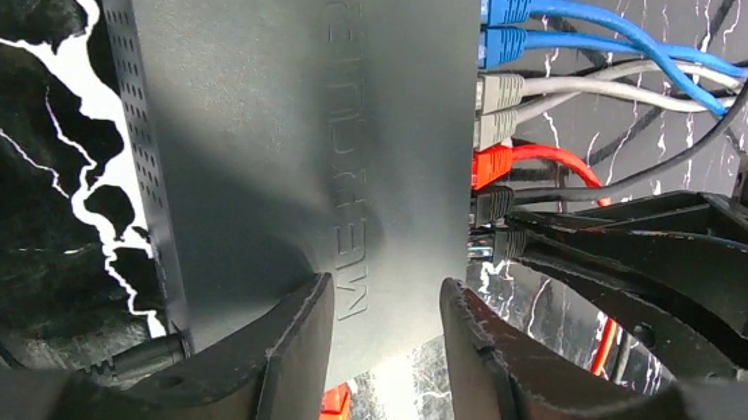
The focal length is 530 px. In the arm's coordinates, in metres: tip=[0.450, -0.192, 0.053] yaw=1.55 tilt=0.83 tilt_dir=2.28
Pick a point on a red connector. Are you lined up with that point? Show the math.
Red connector: at (491, 163)
Where the gripper would land if lowered straight down: (356, 273)
Gap right in the picture: about 0.069 m
Gap up in the picture: about 0.023 m
Picture right, in the arm's axes = (cos(yaw), sin(yaw)) = (cos(1.55), sin(1.55)) = (0.021, 1.000)
Picture up, in the arm's axes = (-sin(yaw), cos(yaw)) = (-1.000, 0.021)
Move = gap right * picture right + gap up * picture up = 0.069 * (0.021, 1.000) + 0.023 * (-1.000, 0.021) = (-0.022, 0.069) m
Goal = tip + move = (0.450, -0.192) + (-0.022, 0.069) = (0.428, -0.123) m
Length of the move = sqrt((-0.022)^2 + 0.069^2) = 0.072 m
Lined up (within 0.02 m)? 0.072 >= 0.02, so no
